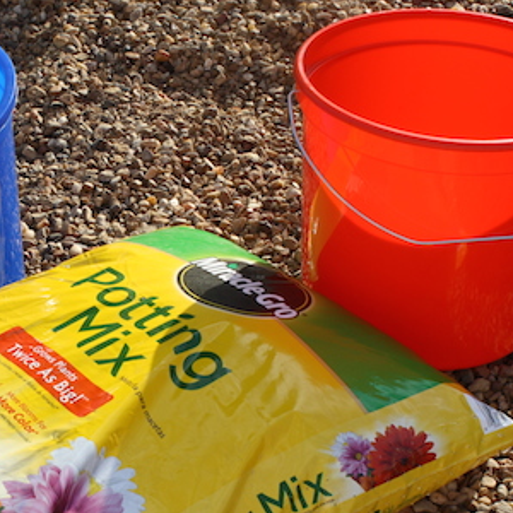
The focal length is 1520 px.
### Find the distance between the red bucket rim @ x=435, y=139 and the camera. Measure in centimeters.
Roughly 125.9 centimeters from the viewpoint.

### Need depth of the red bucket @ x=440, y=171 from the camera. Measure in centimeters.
Somewhere near 128.4 centimeters.

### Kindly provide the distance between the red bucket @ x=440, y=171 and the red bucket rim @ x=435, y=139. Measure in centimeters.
Best guess: 3.6 centimeters.

